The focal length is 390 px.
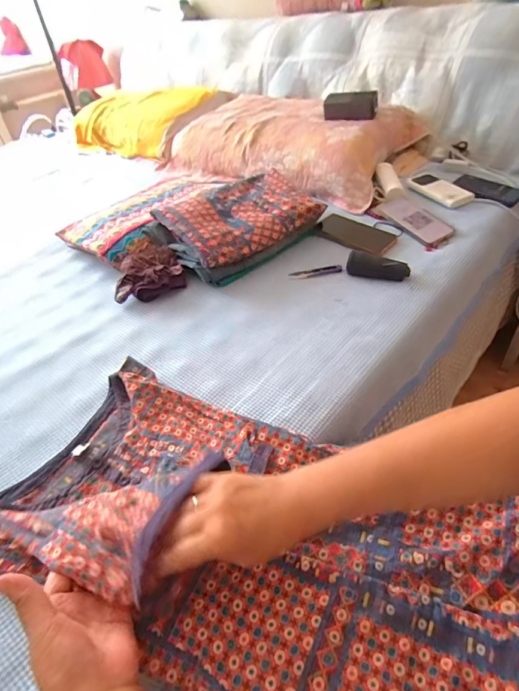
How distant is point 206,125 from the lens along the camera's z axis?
3.658 feet

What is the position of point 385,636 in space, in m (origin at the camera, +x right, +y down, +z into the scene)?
(0.111, 0.257, 0.342)

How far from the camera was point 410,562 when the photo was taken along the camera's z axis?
37.8cm

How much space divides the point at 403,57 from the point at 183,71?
0.951 metres

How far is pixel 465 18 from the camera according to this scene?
0.975 metres

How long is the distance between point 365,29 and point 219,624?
4.617 ft

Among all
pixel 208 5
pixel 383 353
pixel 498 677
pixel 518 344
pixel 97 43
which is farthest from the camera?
pixel 97 43

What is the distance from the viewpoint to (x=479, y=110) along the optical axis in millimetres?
953

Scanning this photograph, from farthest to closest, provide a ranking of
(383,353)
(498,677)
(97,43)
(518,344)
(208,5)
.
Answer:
1. (97,43)
2. (208,5)
3. (518,344)
4. (383,353)
5. (498,677)

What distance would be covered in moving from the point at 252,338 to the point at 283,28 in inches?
47.20

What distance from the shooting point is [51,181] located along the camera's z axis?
142.5 cm

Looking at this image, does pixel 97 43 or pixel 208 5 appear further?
pixel 97 43

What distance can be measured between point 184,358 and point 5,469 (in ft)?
0.890

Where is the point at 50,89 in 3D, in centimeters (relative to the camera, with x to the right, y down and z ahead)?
(-122.1, -149.8, 225.9)

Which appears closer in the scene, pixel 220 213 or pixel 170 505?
pixel 170 505

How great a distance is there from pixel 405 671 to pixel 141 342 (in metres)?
0.532

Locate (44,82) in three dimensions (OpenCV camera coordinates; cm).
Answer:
(-124.1, -151.3, 222.6)

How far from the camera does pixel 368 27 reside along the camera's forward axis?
1.089 m

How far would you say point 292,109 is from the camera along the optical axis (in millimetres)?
1108

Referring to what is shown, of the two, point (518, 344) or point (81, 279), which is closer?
point (81, 279)

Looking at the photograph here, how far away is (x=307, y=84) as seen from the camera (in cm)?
127.8

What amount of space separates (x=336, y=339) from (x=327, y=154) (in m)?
0.542

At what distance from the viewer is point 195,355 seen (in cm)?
61.5
